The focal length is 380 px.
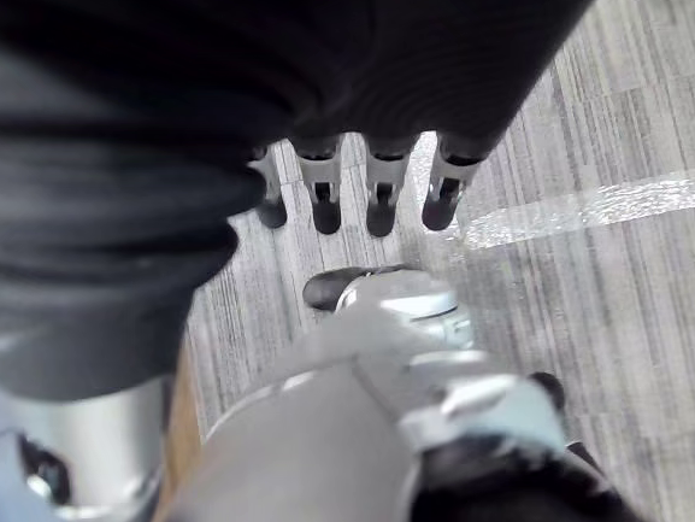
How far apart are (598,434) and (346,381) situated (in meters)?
0.63

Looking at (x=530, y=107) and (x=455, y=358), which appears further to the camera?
(x=530, y=107)

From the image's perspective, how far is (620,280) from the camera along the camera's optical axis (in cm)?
56.2

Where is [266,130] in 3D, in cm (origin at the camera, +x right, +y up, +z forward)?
(-1.4, 2.3, 6.7)

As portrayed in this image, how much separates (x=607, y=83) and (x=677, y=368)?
41.2 cm

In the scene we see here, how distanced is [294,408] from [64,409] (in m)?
0.07

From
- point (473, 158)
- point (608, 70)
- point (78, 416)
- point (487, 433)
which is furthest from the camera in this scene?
point (608, 70)

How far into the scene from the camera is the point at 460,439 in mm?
95

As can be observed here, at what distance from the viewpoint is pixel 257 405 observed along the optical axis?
4.95 inches

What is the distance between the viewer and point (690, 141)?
537 mm

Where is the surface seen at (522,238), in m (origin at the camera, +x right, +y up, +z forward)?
(0.265, 0.035, 0.593)

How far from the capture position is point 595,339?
0.57 meters

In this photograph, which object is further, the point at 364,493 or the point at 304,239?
the point at 304,239

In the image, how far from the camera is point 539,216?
58.6 centimetres

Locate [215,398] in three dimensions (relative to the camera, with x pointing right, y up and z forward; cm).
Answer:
(-24.8, -25.7, 70.0)

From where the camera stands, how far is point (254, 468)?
0.325ft

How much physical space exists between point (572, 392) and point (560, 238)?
0.766 ft

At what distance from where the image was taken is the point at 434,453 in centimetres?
9.2

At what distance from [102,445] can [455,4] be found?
10.0cm

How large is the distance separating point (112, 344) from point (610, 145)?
0.67 meters

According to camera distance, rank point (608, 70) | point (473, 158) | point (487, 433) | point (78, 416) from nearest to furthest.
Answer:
1. point (78, 416)
2. point (487, 433)
3. point (473, 158)
4. point (608, 70)

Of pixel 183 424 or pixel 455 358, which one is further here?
pixel 183 424

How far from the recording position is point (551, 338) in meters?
0.59
